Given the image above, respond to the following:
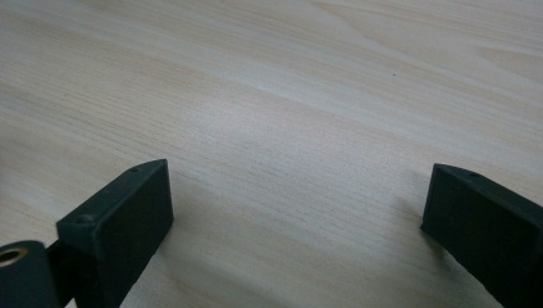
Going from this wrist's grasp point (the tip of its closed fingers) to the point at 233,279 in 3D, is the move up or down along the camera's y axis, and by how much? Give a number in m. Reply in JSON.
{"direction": "down", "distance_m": 0.035}

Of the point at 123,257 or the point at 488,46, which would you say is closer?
the point at 123,257

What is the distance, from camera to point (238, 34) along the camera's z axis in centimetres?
14.0

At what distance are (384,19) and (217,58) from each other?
0.288ft

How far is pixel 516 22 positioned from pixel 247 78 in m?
0.14

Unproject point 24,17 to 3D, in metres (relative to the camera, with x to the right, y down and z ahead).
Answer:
(-0.133, -0.074, 0.150)

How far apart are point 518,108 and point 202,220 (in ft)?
0.45

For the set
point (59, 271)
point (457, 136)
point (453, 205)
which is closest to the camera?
point (59, 271)

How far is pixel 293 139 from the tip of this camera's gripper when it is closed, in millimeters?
12

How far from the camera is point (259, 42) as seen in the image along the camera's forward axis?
5.39 inches

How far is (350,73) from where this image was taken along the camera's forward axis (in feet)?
0.42

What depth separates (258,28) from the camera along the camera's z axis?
14.1cm

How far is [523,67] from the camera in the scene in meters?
0.13

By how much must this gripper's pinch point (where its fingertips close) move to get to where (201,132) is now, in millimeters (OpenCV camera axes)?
(-38, -15, 3)

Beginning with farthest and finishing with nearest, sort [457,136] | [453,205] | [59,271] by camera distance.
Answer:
1. [457,136]
2. [453,205]
3. [59,271]

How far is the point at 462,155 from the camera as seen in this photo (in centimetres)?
10.9

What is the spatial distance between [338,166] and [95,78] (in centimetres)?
11.7

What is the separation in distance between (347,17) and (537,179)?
0.354 ft

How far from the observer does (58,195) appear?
105 millimetres

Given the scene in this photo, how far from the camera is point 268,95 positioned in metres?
0.12

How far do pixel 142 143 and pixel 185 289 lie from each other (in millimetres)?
59

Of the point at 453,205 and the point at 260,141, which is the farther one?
the point at 260,141

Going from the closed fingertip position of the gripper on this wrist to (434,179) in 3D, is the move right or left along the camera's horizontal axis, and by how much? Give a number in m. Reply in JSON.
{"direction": "right", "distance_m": 0.039}

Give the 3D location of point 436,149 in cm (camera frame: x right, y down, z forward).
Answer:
(6.6, -0.2, 11.1)

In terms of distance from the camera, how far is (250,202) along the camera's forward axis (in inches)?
4.02

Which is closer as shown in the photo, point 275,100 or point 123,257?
point 123,257

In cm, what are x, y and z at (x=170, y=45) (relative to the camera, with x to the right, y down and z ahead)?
(-5.0, -5.4, 13.8)
